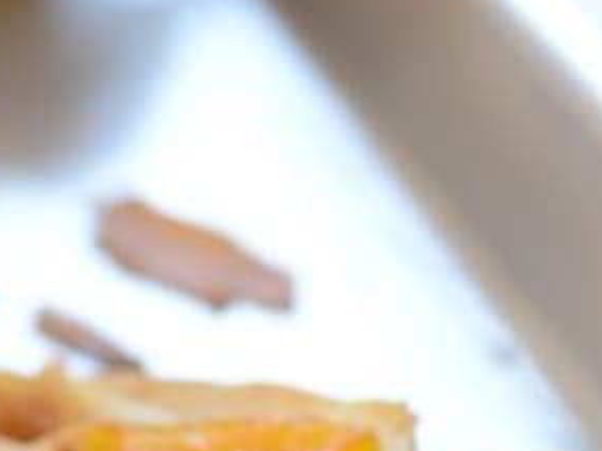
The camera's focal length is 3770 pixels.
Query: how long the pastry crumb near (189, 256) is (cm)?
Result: 2.2 cm
